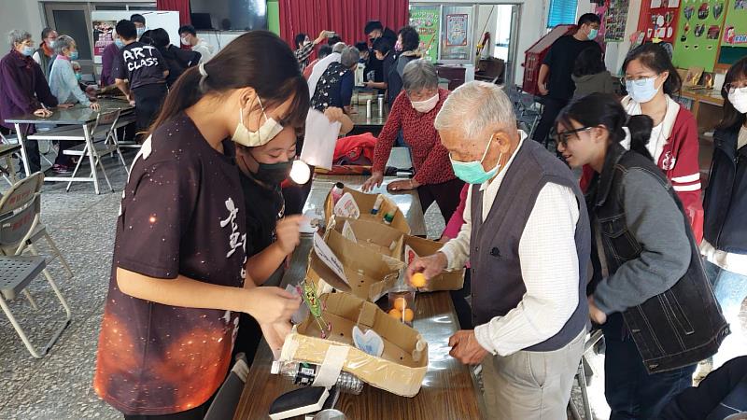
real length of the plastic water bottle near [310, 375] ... 0.23 metres
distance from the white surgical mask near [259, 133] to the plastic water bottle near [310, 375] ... 0.58 metres
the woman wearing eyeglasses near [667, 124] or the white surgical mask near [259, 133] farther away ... the woman wearing eyeglasses
